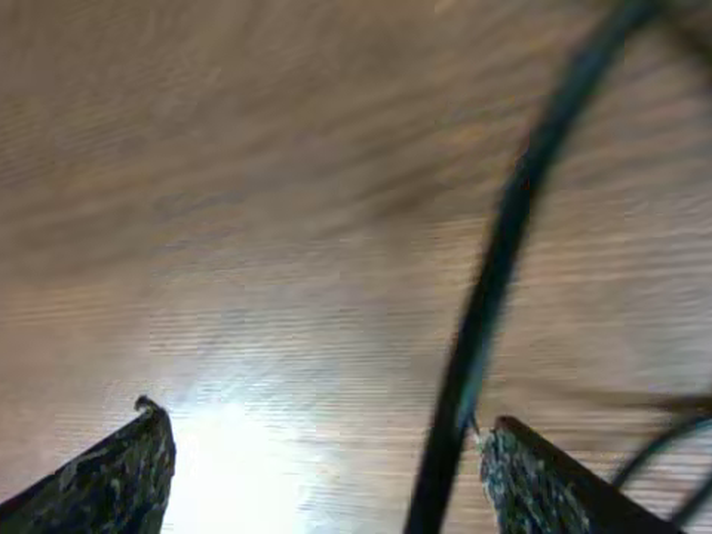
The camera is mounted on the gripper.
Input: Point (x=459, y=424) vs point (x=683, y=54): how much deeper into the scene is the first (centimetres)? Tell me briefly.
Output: Just about 2.8 centimetres.
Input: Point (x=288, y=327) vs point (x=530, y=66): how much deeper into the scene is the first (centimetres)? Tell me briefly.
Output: Just about 3.2 centimetres.
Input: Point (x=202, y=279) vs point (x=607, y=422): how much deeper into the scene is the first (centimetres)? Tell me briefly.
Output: Just about 2.8 centimetres.
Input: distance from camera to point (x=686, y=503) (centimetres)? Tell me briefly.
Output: Looks like 11.7 centimetres.
